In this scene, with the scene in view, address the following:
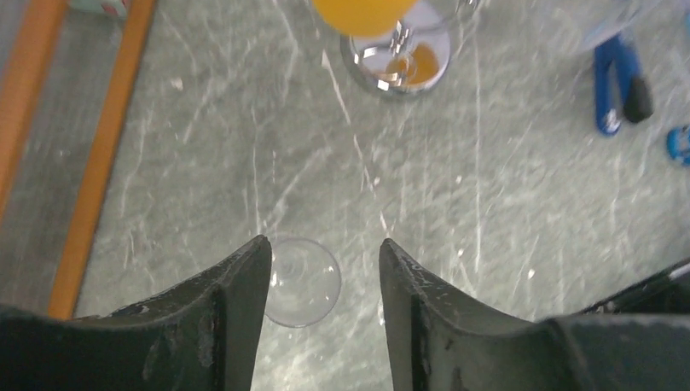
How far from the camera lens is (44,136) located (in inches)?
14.65

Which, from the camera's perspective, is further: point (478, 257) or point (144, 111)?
point (478, 257)

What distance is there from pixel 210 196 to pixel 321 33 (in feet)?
0.80

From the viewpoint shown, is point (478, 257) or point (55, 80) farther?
point (478, 257)

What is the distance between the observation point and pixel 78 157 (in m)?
0.38

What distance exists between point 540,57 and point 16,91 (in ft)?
1.96

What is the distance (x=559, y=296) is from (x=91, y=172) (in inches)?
23.02

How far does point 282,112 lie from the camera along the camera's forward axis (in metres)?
0.44

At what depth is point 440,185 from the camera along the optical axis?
0.48 metres

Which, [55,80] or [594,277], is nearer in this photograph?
[55,80]

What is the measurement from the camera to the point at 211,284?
0.09 metres

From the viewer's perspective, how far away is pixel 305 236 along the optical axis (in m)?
0.43

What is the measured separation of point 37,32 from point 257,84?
8.64 inches

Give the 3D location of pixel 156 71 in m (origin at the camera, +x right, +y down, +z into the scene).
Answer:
(-0.216, -0.142, 0.416)

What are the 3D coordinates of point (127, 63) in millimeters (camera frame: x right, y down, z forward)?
(-233, -141, 388)

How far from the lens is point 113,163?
1.295ft

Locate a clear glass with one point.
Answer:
[302,280]

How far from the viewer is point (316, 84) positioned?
456 mm
